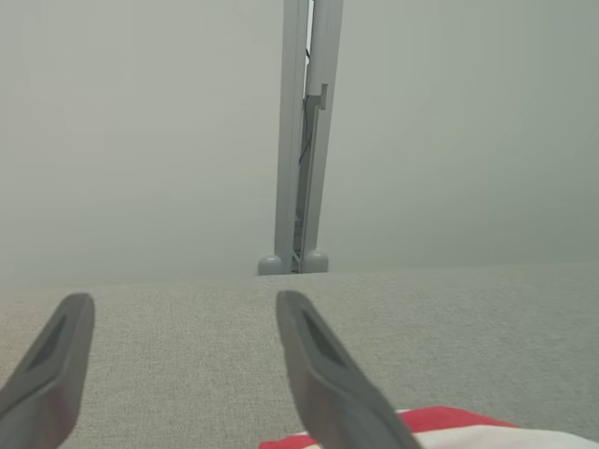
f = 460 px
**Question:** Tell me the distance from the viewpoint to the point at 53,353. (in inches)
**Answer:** 3.0 inches

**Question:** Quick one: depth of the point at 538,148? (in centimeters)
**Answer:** 76.9 centimeters

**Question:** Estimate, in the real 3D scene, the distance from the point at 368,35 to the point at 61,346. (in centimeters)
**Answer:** 65.1 centimeters

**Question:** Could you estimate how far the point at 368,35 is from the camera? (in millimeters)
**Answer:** 657 millimeters

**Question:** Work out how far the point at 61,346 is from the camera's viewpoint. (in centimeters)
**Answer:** 7.6 centimeters

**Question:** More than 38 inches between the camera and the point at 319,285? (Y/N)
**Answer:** N

